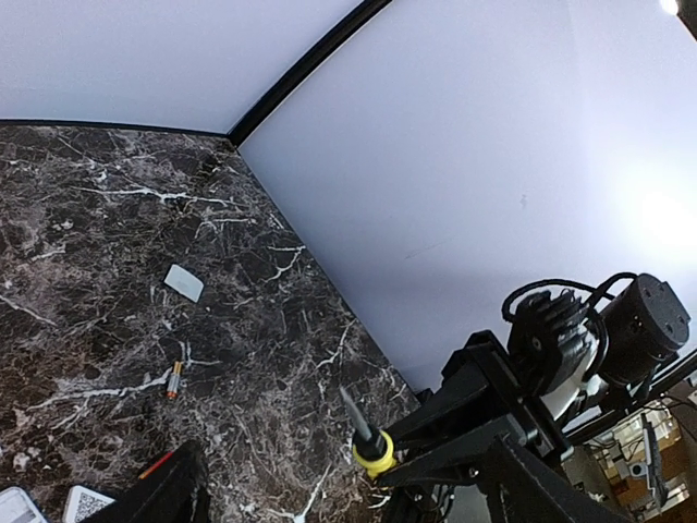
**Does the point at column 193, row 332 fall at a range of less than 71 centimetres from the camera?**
Yes

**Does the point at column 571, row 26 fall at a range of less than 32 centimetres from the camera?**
No

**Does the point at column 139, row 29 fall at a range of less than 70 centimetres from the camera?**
Yes

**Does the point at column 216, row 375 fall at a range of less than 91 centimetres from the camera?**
Yes

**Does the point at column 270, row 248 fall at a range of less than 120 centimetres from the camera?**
Yes

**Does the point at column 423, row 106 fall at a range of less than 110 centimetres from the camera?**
Yes

